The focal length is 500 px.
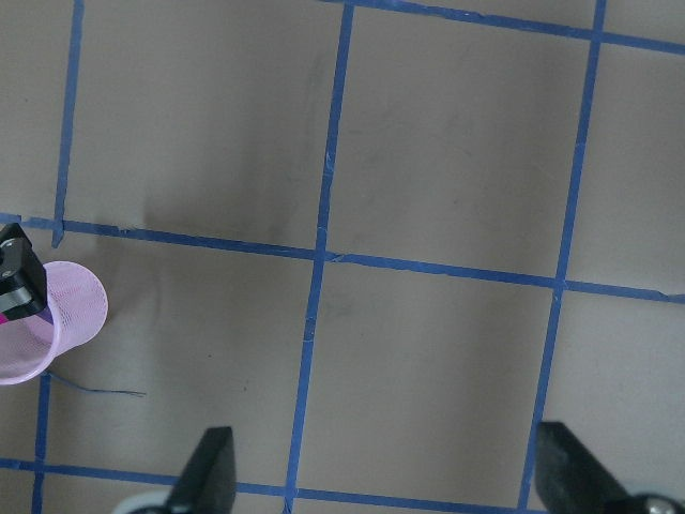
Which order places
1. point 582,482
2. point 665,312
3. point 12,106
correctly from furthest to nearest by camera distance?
1. point 665,312
2. point 12,106
3. point 582,482

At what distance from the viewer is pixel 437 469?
504 millimetres

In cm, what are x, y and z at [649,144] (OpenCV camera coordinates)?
(29.8, -11.1, 48.5)

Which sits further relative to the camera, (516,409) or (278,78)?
(516,409)

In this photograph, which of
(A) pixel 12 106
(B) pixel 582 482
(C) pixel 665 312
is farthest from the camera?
(C) pixel 665 312

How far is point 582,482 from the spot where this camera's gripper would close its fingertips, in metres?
0.063

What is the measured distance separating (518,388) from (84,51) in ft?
1.722

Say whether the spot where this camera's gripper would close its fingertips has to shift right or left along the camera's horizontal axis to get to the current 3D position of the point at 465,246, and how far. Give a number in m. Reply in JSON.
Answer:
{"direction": "right", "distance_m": 0.106}

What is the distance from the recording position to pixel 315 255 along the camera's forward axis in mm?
480

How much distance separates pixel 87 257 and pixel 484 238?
38.0 cm

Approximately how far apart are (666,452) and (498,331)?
224 mm

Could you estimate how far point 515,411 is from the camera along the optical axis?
0.503m

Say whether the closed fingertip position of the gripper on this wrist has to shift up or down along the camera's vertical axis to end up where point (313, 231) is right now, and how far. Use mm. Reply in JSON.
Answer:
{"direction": "up", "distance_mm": 82}

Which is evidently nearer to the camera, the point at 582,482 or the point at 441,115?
the point at 582,482

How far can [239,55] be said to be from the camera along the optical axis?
0.461 m

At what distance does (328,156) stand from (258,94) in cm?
8.6

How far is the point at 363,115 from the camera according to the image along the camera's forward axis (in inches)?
18.53

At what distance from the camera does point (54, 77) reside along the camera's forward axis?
45.5 cm

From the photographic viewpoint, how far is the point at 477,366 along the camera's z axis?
0.497m

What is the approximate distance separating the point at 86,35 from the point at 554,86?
440 mm

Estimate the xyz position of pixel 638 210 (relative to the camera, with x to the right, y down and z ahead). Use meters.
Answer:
(0.290, -0.046, 0.490)

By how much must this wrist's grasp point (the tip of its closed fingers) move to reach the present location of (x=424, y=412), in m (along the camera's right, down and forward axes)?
(0.068, 0.098, 0.338)

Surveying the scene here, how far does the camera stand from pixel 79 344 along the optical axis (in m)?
0.450

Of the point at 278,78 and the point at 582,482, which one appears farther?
the point at 278,78

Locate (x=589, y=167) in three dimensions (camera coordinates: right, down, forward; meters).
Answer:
(0.238, -0.087, 0.484)

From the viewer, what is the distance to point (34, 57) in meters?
0.453

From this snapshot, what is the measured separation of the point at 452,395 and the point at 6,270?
0.392 metres
